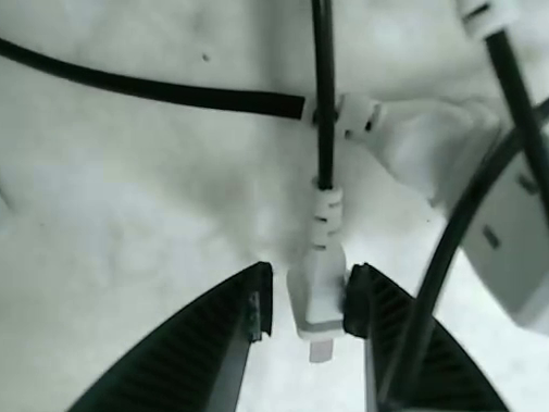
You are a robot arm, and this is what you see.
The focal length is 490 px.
The z-distance from the camera to the socket block at x=534, y=227 is 0.079 m.
The camera sees the two-prong plug at x=317, y=300 at a depth of 0.120 m.
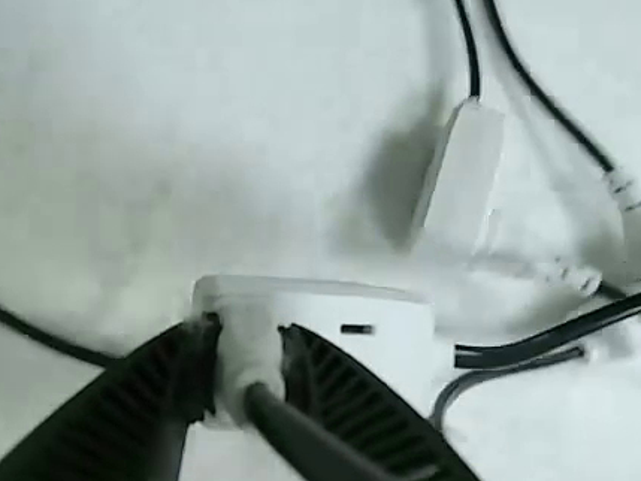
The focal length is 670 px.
The z-distance from the camera to the plug at x=245, y=362 is 0.117 m.
The camera sees the point at x=537, y=235 at a depth of 0.238 m.
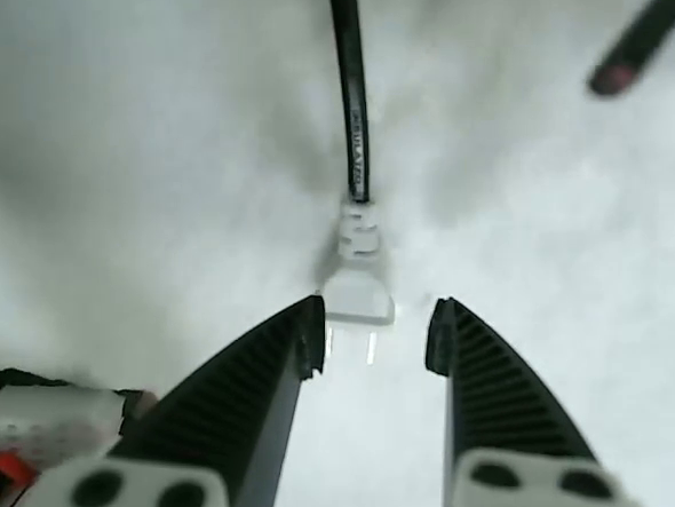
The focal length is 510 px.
The z-distance from the camera to the white two-prong plug at x=355, y=275 is 0.146 m.
The camera sees the point at x=529, y=163 at a depth of 0.119 m.
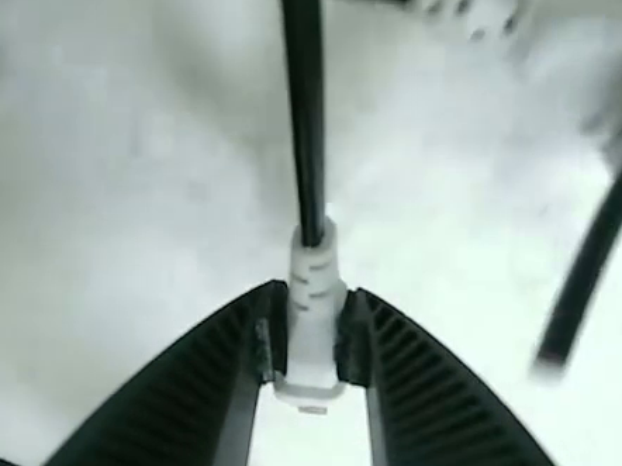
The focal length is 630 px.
The z-distance from the camera to the white plug at x=307, y=338 is 0.129 m.
The camera sees the white table at x=64, y=169 at a depth of 0.151 m.
